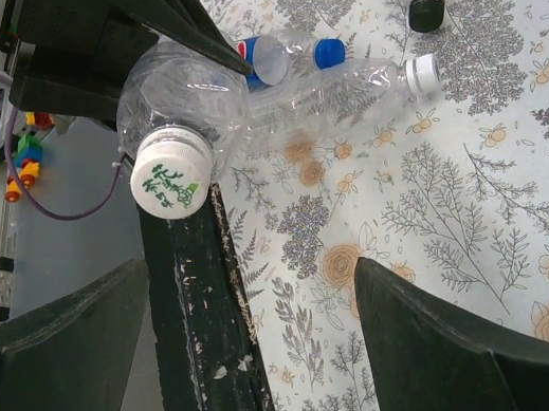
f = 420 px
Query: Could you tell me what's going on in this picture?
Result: Clear plastic bottles are on or above a pale surface printed with flowers, leaves and bees, and one of them is up close near black gripper parts. Two dark gripper fingers reach in from the bottom of the view. Some brightly coloured objects are visible on the grey area at the left.
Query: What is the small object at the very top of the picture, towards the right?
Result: A black cap
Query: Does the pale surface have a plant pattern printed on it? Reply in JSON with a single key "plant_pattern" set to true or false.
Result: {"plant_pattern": true}
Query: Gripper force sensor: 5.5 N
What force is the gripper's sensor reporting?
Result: The gripper's force sensor is reporting 5.5 N.
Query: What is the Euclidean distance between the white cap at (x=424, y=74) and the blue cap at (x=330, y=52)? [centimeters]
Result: 11.0
